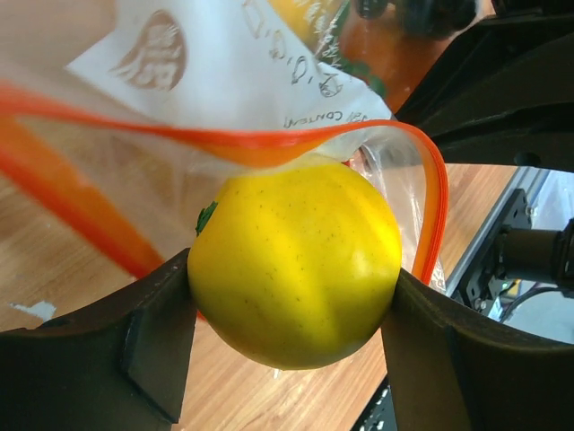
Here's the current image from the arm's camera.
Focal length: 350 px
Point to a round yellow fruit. (296, 259)
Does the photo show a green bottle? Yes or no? no
